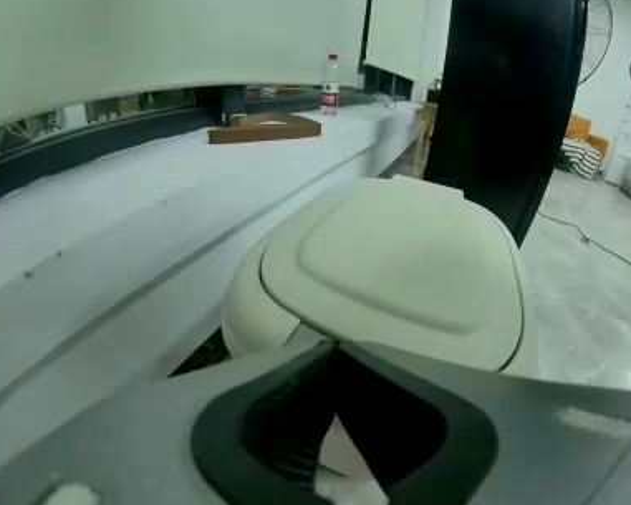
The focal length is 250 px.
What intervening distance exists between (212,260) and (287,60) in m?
0.631

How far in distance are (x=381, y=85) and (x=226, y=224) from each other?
1.911m

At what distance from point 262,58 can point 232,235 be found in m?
0.499

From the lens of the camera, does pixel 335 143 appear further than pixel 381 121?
No

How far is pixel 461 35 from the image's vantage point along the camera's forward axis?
47.8 cm

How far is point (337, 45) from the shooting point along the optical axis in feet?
2.567

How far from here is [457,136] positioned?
647mm

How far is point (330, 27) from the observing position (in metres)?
0.701

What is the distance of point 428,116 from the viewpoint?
1.543 m

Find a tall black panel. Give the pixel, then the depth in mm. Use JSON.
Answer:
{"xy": [510, 68], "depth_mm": 467}

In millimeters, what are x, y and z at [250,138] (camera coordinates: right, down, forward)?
(-137, -236, 480)

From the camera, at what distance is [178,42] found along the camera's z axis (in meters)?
0.346

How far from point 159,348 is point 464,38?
3.226 feet

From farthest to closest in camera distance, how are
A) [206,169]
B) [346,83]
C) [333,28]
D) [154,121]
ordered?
[346,83], [333,28], [154,121], [206,169]

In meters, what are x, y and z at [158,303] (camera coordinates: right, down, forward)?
(-0.209, 0.072, 0.306)

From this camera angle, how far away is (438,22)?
1.781m

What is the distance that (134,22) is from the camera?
26.3 centimetres

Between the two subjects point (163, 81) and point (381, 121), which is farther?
point (381, 121)
